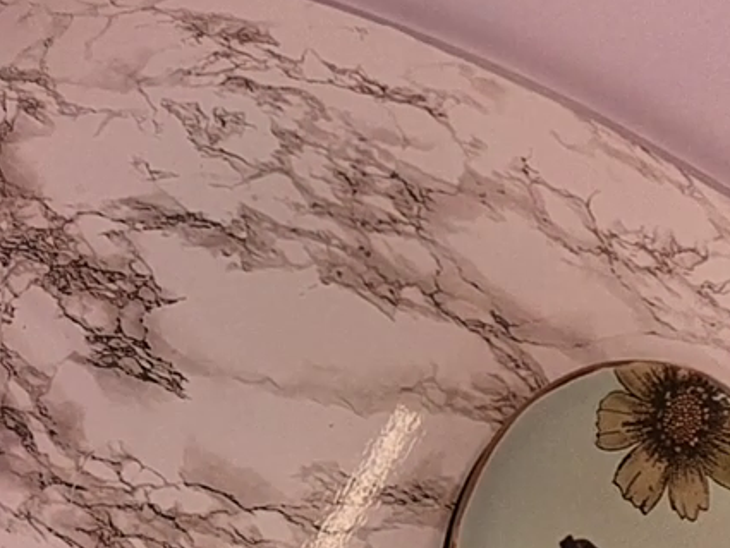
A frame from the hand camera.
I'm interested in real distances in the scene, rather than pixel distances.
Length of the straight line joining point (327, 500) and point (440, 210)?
approx. 18.5 cm
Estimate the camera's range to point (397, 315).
approx. 32.7 cm
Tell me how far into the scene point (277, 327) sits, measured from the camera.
approx. 31.8 cm
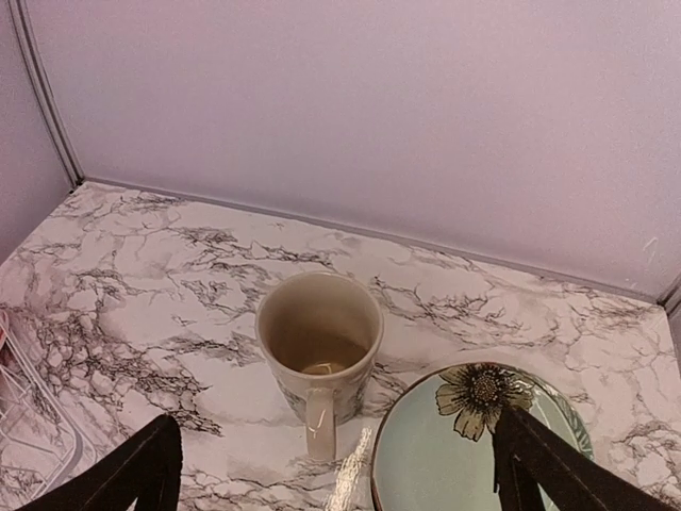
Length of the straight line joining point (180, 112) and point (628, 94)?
approx. 59.7 cm
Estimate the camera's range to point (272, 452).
approx. 31.0 cm
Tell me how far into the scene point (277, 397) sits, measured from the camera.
approx. 35.1 cm
